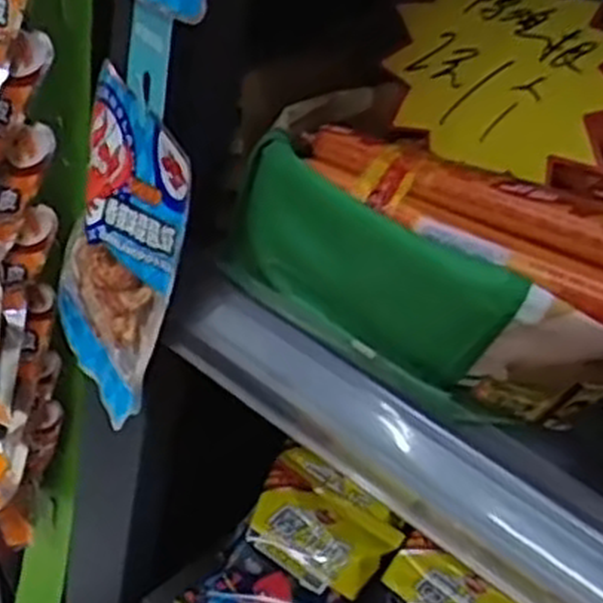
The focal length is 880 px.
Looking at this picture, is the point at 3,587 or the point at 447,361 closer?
the point at 447,361

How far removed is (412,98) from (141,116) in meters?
0.15

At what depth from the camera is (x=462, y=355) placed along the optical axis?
38.5 centimetres

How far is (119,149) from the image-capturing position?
0.44m

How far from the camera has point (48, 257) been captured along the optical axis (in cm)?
53.8

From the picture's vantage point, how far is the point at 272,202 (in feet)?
1.37

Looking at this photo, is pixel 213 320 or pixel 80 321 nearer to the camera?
pixel 213 320

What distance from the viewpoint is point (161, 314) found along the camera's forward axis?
43.7 cm

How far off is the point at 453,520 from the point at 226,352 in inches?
5.38

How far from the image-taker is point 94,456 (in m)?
0.59

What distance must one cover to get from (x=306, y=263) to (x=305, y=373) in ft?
0.17

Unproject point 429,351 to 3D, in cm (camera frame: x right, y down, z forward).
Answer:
(5.5, 2.2, 39.5)

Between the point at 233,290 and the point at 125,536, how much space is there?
24.7 centimetres

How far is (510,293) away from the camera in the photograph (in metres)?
0.36

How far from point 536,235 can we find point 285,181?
111 millimetres

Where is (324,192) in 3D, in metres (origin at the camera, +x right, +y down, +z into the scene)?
(0.009, -0.047, 0.394)

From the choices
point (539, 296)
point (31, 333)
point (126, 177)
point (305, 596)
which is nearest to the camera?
point (539, 296)

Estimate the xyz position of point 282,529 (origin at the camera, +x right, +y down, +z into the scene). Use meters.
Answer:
(-0.014, 0.169, 0.643)

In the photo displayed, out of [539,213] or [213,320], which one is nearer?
[539,213]

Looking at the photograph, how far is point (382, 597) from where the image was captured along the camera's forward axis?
632 mm

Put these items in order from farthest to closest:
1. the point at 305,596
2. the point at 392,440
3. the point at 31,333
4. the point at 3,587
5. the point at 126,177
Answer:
the point at 3,587, the point at 305,596, the point at 31,333, the point at 126,177, the point at 392,440

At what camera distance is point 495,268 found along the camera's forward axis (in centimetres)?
36.5

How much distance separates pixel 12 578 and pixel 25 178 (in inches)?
18.08
